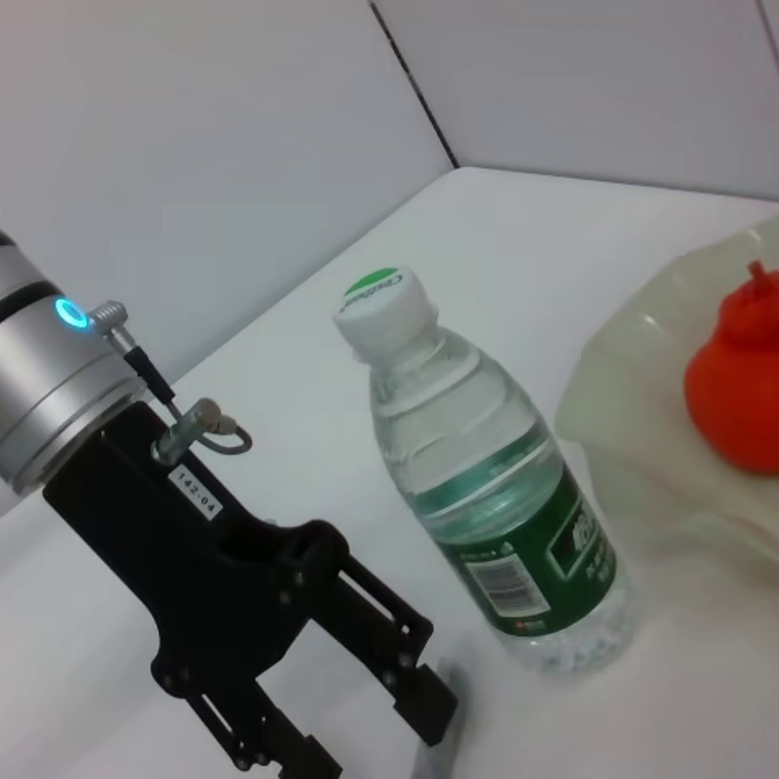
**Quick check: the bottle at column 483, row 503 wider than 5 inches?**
No.

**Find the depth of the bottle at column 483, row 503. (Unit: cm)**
35.3 centimetres.

